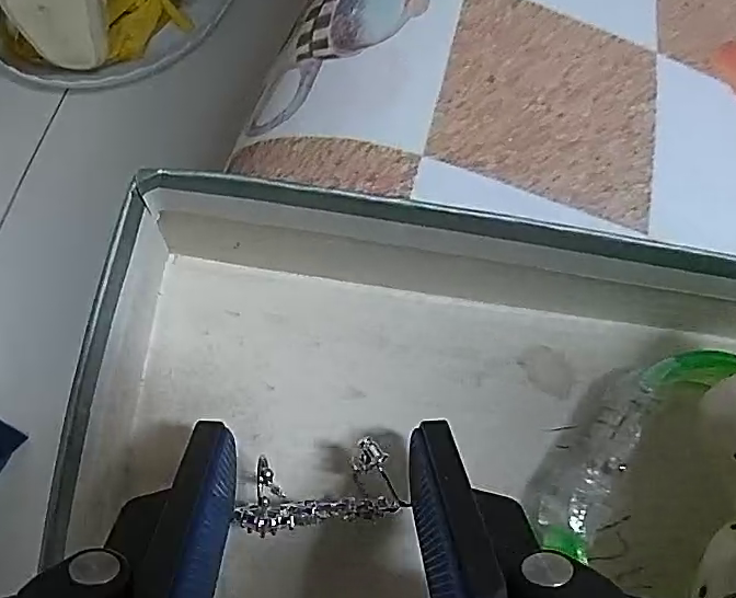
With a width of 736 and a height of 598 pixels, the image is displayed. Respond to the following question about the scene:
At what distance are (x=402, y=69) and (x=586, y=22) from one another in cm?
6.5

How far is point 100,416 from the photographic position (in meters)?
0.112

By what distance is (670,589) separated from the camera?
4.95 inches

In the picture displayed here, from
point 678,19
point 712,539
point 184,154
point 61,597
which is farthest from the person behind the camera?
point 184,154

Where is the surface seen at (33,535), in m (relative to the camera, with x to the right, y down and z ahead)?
(-0.353, 0.258, 0.629)

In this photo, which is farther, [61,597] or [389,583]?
[389,583]

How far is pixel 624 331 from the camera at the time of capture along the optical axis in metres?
0.154

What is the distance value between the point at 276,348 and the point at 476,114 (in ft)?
0.268

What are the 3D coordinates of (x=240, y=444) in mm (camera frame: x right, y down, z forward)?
(-26, 30, 136)

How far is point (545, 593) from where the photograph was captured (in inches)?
3.02

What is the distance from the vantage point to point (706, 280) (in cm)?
13.4

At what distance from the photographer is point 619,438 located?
0.134 metres

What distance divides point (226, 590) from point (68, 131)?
787 mm

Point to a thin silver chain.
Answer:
(322,499)

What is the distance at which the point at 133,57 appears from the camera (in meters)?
0.796

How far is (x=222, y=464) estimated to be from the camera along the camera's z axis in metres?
0.109

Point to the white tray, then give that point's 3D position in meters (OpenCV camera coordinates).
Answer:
(371, 335), at (0.001, 0.008, 0.147)

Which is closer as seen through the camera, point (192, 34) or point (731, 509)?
point (731, 509)

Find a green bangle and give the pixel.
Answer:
[601,461]

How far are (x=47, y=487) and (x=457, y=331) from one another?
646 mm
